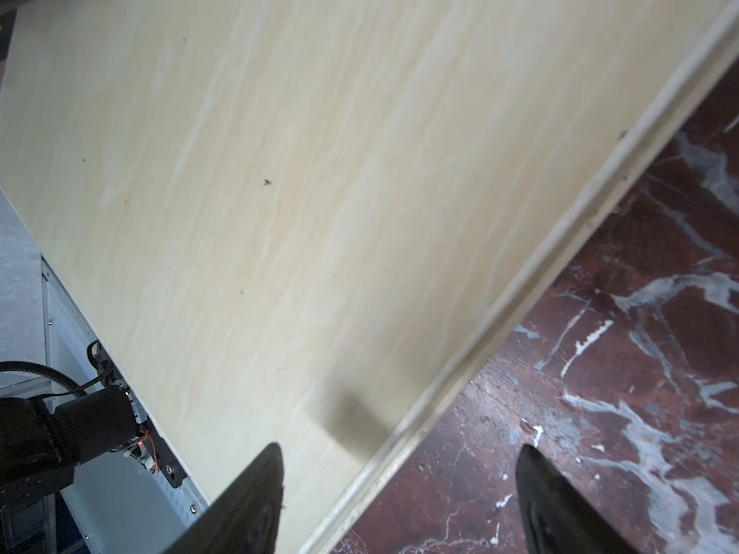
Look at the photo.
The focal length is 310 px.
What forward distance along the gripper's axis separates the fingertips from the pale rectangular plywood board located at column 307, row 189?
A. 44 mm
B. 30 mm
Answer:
A
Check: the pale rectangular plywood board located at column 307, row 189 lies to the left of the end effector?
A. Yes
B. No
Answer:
A
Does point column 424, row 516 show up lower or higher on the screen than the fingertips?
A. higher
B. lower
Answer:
B
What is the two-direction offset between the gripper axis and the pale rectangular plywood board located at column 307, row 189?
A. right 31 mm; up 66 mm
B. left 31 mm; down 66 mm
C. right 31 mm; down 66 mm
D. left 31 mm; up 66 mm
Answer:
D
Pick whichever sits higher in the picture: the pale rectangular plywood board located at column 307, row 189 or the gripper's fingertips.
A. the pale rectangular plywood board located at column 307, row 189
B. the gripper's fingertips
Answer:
A
